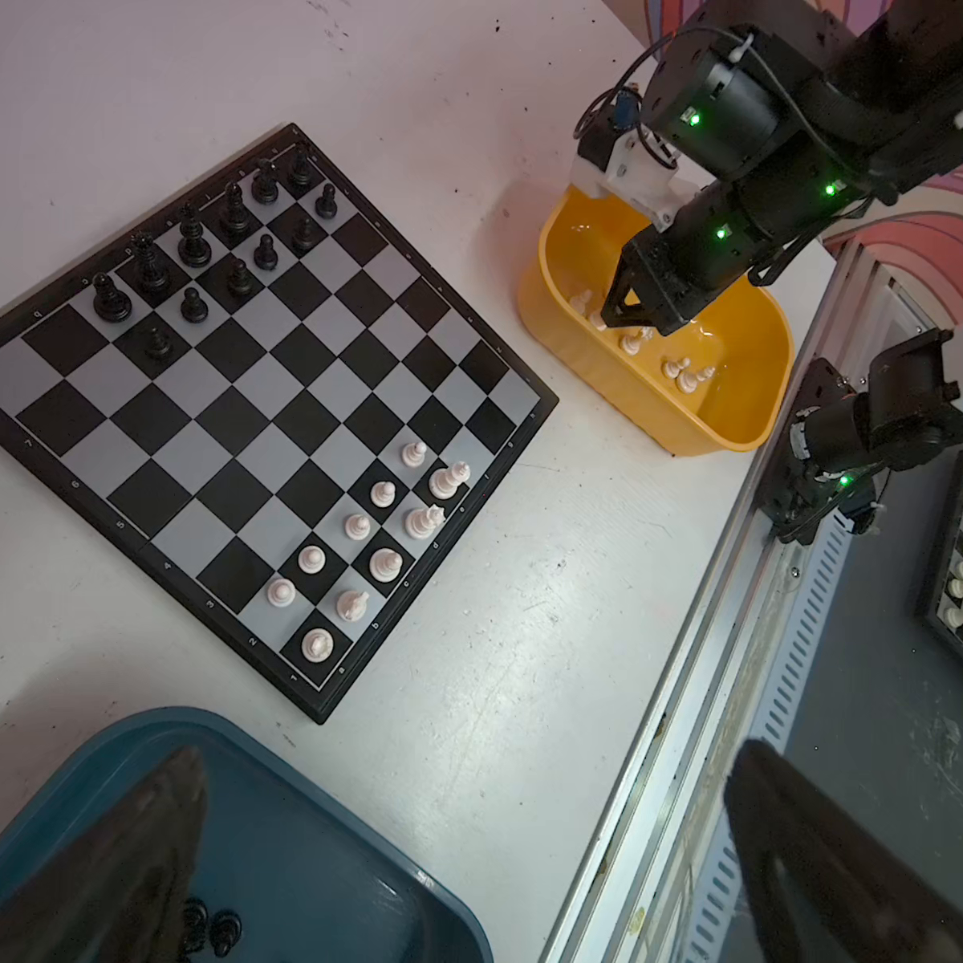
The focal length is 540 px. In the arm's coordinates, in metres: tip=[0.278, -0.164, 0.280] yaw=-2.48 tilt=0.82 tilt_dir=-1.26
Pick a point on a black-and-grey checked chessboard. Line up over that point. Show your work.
Black-and-grey checked chessboard: pixel (216, 453)
Going straight down, the gripper lands at: (309, 685)
Error right in the picture: about -0.065 m
Error up in the picture: about 0.128 m
Picture right, in the arm's axes = (cos(yaw), sin(yaw)) = (cos(-2.48), sin(-2.48)) = (-0.789, -0.614)
Picture up, in the arm's axes = (-sin(yaw), cos(yaw)) = (0.614, -0.789)
Move = error right * picture right + error up * picture up = -0.065 * (-0.789, -0.614) + 0.128 * (0.614, -0.789) = (0.130, -0.061) m
New position = tip + move = (0.278, -0.164) + (0.130, -0.061) = (0.408, -0.225) m
Length of the move = sqrt(0.130^2 + (-0.061)^2) = 0.144 m
Lined up before the move (within 0.02 m)? 0.144 >= 0.02, so no
